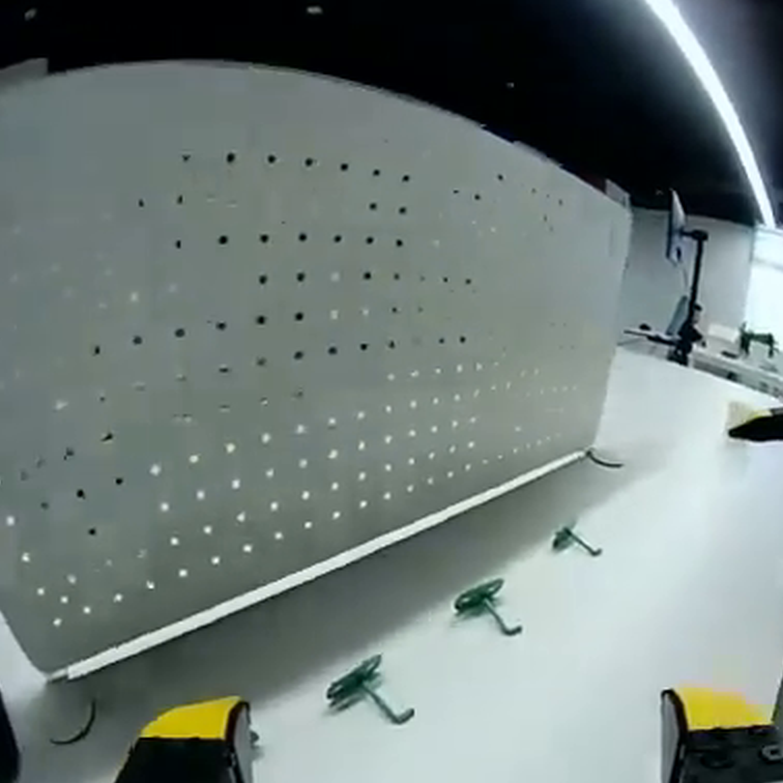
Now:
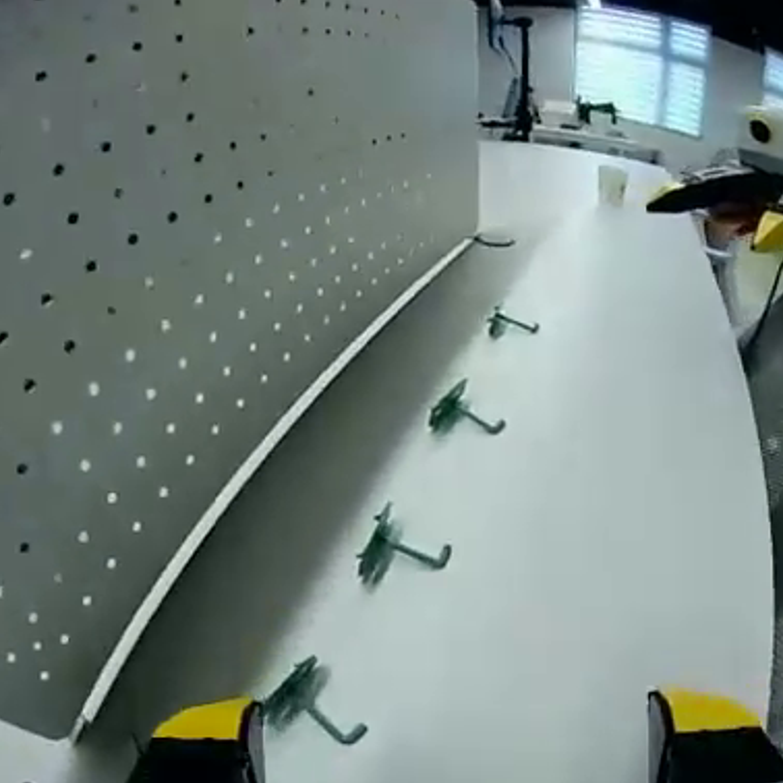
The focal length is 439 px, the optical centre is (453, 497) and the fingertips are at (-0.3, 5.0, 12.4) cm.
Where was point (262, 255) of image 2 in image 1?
[392, 407]
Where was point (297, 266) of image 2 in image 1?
[419, 426]
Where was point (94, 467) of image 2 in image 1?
[171, 511]
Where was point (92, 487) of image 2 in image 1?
[161, 525]
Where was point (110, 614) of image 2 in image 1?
[133, 619]
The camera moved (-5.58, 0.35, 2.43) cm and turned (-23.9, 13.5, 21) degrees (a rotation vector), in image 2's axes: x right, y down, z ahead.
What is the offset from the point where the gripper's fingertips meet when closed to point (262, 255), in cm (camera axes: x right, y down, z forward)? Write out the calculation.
Same point in image 1: (392, 407)
Lens distortion: too large to triangulate
Depth by eye: about 22.2 cm
Right of the camera: about -11.8 cm
Down from the camera: about -14.9 cm
From the fingertips = (right, down, depth) - fingertips = (-11.8, -14.9, 22.2) - (-0.3, 5.0, 12.4) = (-11.5, -19.9, 9.8) cm
Is that point where the fingertips would close? no
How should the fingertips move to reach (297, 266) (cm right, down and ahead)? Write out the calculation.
Same point in image 1: (419, 426)
Lens distortion: too large to triangulate
Depth by eye: about 25.6 cm
Right of the camera: about -10.6 cm
Down from the camera: about -15.8 cm
From the fingertips = (right, down, depth) - fingertips = (-10.6, -15.8, 25.6) - (-0.3, 5.0, 12.4) = (-10.3, -20.8, 13.2) cm
Is that point where the fingertips would close? no
